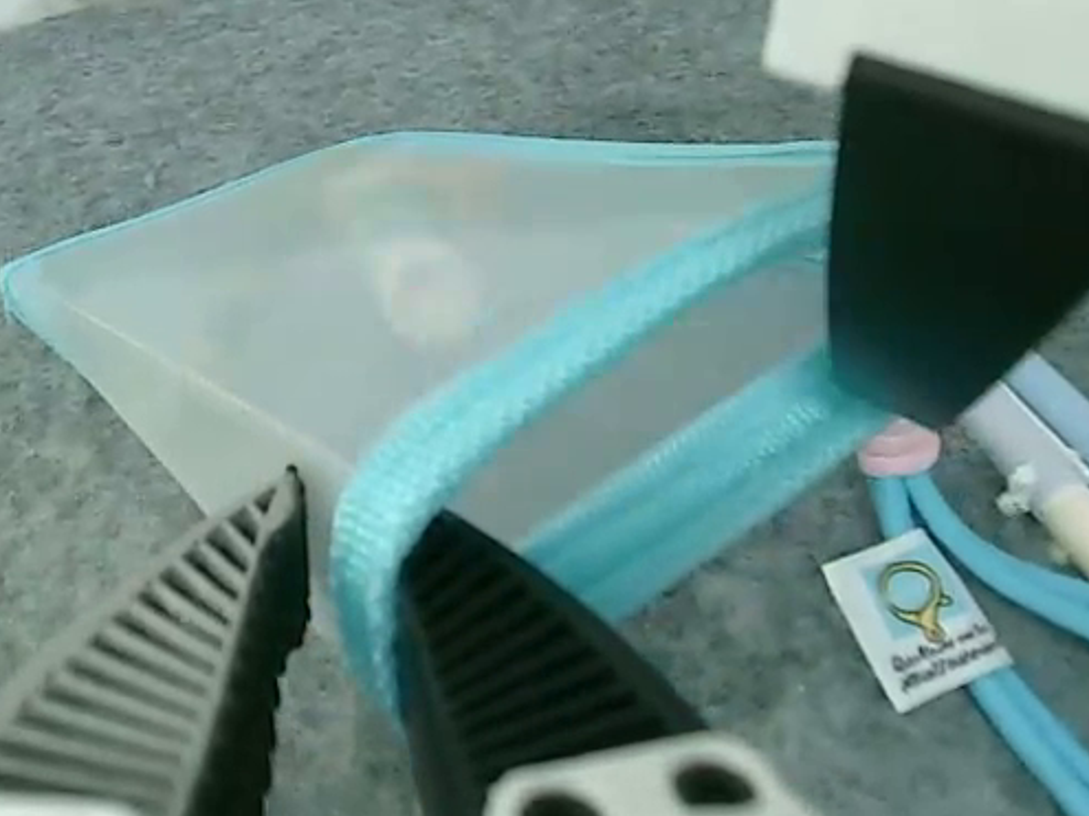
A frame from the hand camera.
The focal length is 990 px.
Prompt: Tell me how wide the paper tag is. I need it in centimeters.
Response: 2.3

Prompt: What's the range from the camera to the paper tag, in centimeters?
Response: 18.6

